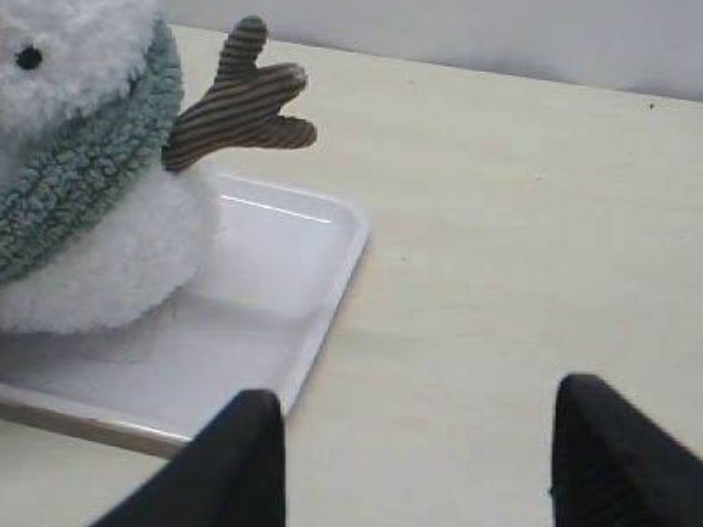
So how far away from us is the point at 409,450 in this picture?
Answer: The depth of the point at 409,450 is 13.9 inches.
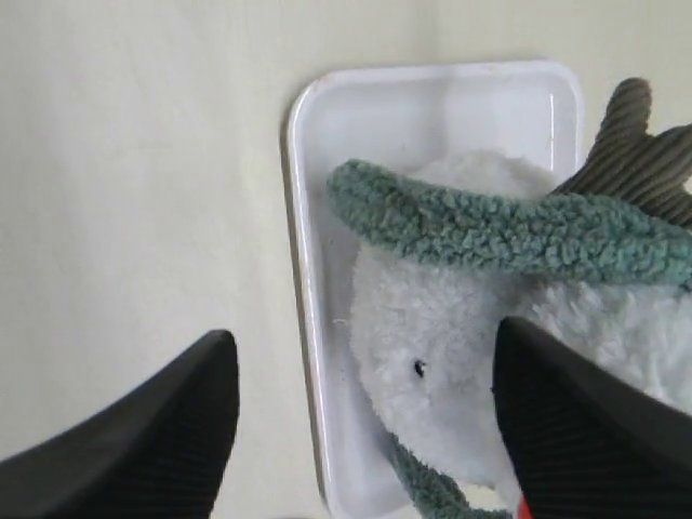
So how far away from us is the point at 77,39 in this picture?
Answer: The depth of the point at 77,39 is 8.6 inches.
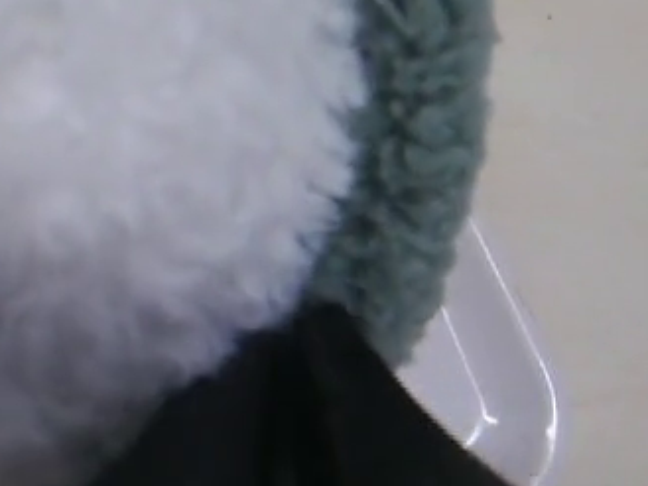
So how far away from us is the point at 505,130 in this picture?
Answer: The depth of the point at 505,130 is 11.5 inches.
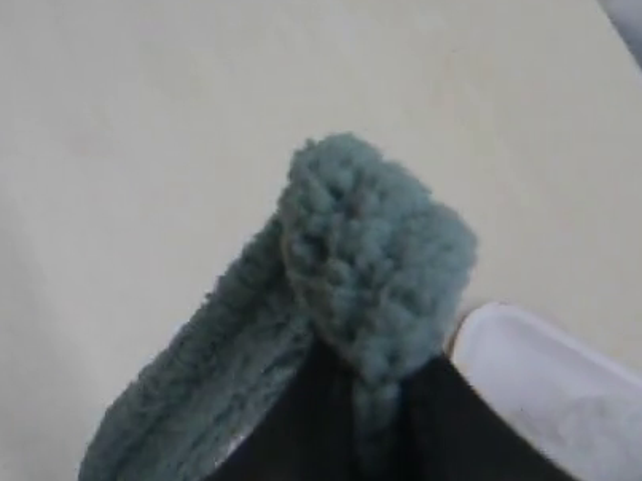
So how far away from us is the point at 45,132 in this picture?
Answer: The depth of the point at 45,132 is 14.5 inches.
